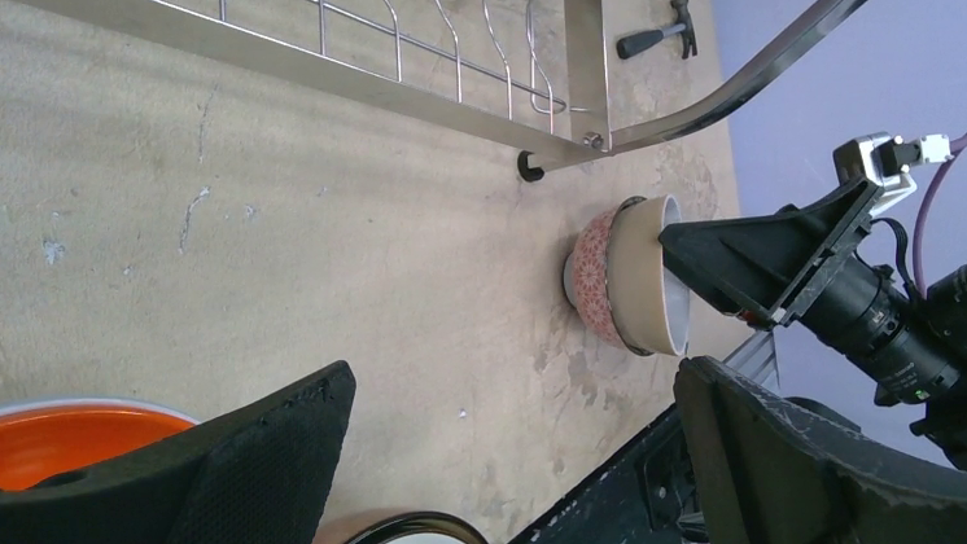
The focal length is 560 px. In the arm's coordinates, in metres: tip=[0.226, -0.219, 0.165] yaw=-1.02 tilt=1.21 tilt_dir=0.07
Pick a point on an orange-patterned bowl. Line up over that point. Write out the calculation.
Orange-patterned bowl: pixel (58, 434)
Spot straight below the gripper: (255, 362)
Gap right in the picture ≈ -0.077 m
Gap up in the picture ≈ -0.018 m
Picture right, in the arm's axes = (cos(yaw), sin(yaw)) = (cos(-1.02), sin(-1.02)) = (0.523, -0.852)
Picture up, in the arm's axes = (-sin(yaw), cos(yaw)) = (0.852, 0.523)
Move = gap right × picture right + gap up × picture up = -0.077 × (0.523, -0.852) + (-0.018) × (0.852, 0.523) = (-0.056, 0.056) m
New position = tip + move = (0.226, -0.219) + (-0.056, 0.056) = (0.170, -0.163) m
Distance to move = √((-0.056)² + 0.056²) = 0.079 m
Already lined up (within 0.02 m)? 0.079 ≥ 0.02, so no
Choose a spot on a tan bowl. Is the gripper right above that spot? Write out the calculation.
Tan bowl: pixel (647, 292)
Spot straight below the gripper: (255, 362)
Gap right in the picture ≈ 0.196 m
Gap up in the picture ≈ 0.045 m
Picture right, in the arm's axes = (cos(yaw), sin(yaw)) = (cos(-1.02), sin(-1.02)) = (0.523, -0.852)
Picture up, in the arm's axes = (-sin(yaw), cos(yaw)) = (0.852, 0.523)
Move = gap right × picture right + gap up × picture up = 0.196 × (0.523, -0.852) + 0.045 × (0.852, 0.523) = (0.141, -0.143) m
New position = tip + move = (0.226, -0.219) + (0.141, -0.143) = (0.367, -0.362) m
Distance to move = √(0.141² + (-0.143)²) = 0.201 m
Lined up (within 0.02 m)? 0.201 ≥ 0.02, so no
